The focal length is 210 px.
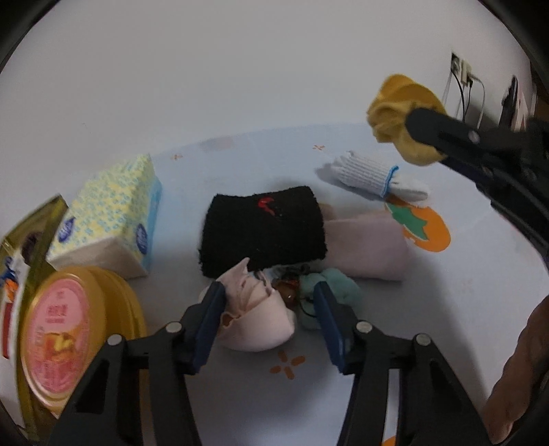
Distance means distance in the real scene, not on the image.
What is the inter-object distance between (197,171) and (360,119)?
360 millimetres

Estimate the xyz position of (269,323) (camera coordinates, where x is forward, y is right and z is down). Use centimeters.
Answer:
(9.9, 0.0, 4.5)

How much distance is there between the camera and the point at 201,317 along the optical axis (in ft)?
0.269

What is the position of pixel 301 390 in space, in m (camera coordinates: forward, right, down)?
(0.095, 0.018, 0.089)

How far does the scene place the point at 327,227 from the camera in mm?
153

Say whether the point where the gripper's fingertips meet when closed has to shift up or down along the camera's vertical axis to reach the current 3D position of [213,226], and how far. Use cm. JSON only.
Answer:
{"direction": "up", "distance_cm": 4.1}

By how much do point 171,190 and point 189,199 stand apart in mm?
35

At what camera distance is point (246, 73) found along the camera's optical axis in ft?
0.849

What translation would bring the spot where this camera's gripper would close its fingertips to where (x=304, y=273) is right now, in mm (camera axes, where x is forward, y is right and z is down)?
(1, 22, -10)

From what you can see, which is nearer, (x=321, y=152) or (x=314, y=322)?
(x=314, y=322)

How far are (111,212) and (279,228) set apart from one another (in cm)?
12.6

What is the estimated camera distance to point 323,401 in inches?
3.52

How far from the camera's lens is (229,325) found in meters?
0.100

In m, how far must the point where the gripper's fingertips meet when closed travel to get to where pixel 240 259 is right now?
0.027

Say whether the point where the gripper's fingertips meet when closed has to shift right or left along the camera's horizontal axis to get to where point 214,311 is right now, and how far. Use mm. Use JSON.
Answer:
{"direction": "left", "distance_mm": 26}

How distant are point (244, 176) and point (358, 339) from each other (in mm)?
210

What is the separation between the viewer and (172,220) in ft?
0.629

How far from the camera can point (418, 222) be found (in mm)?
179

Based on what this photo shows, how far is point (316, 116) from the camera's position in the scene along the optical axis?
0.352 meters

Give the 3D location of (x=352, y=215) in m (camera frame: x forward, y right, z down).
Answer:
(0.189, 0.080, -0.018)

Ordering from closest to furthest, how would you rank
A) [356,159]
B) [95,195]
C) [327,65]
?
[95,195], [356,159], [327,65]

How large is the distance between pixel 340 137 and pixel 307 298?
1.021ft

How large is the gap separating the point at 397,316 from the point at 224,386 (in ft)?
0.403

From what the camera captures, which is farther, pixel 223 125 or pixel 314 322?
pixel 223 125

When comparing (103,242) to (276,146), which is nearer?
(103,242)

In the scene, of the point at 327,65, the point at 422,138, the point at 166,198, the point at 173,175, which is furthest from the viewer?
the point at 327,65

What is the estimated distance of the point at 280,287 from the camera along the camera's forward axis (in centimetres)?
12.7
